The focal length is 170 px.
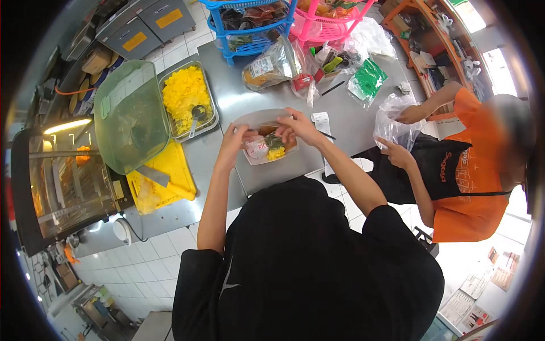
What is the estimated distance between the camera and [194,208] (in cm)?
65.5

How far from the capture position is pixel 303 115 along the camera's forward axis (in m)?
0.481

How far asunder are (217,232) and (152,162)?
46.1 cm

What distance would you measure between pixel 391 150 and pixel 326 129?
0.265 m

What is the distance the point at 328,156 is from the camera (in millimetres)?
456

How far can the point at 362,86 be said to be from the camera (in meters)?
0.611

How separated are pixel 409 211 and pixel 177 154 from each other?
2.511 meters

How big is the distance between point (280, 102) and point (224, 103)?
0.742 ft

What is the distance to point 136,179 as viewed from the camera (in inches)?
24.37

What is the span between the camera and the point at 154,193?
623mm

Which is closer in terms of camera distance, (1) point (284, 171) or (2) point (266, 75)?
(2) point (266, 75)

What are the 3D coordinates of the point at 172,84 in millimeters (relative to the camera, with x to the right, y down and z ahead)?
(-408, -370, 554)

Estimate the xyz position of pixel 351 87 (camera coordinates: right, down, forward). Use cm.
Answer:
(33.7, -36.6, 61.2)

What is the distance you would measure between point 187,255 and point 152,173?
434 mm

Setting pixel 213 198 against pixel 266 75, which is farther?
pixel 266 75

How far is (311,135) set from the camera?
1.482 ft

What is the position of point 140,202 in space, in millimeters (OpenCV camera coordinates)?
(-542, 115, 562)

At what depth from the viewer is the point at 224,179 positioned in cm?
43.5

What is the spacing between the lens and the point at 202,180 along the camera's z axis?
64.3 centimetres

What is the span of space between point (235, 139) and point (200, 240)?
28.1 cm

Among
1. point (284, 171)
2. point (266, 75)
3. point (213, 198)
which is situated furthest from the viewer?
point (284, 171)

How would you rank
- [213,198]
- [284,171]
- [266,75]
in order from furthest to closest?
[284,171] → [266,75] → [213,198]
